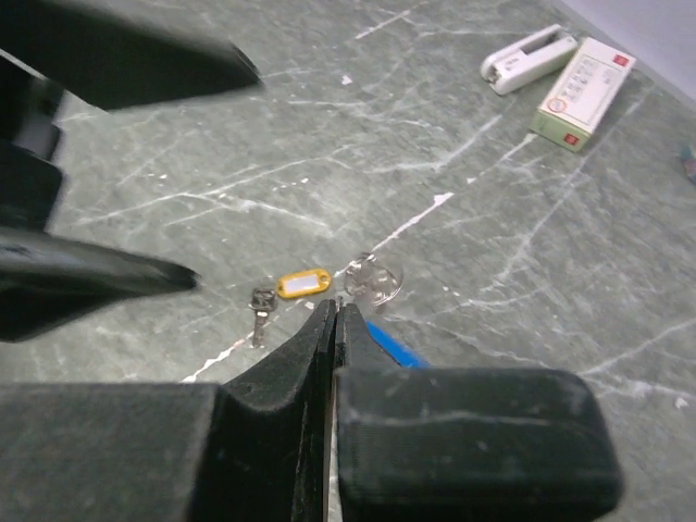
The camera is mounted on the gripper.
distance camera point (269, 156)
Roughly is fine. Approx. 44 cm.
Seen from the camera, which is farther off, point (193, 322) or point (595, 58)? Point (595, 58).
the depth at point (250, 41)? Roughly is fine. Approx. 50 cm.
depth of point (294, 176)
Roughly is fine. Approx. 43 cm.
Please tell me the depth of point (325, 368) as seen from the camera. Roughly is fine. Approx. 9 cm.
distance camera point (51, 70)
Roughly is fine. Approx. 13 cm.
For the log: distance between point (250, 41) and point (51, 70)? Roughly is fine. Approx. 42 cm.
